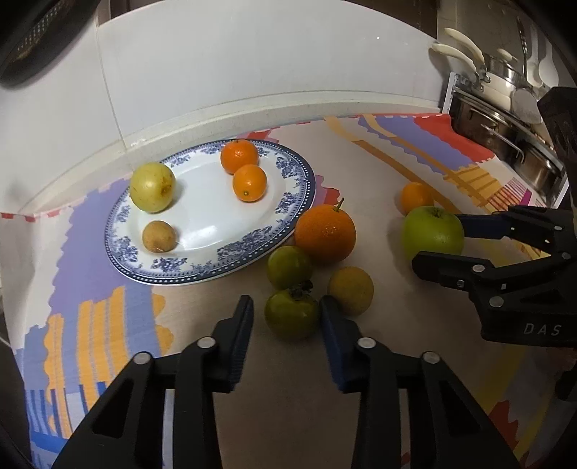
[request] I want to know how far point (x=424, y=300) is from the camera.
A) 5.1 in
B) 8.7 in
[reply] A)
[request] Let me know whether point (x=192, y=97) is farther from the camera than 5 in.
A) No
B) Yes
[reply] B)
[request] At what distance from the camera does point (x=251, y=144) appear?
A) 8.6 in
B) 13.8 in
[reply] A)
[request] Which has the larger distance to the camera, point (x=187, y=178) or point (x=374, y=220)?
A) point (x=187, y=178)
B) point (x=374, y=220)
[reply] A)
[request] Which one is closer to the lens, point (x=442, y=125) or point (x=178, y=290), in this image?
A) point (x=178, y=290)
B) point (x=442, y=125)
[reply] A)
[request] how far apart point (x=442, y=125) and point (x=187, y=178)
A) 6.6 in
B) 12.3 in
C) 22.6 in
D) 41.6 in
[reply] C)
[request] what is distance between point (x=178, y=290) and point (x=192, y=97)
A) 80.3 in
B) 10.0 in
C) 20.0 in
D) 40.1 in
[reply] B)
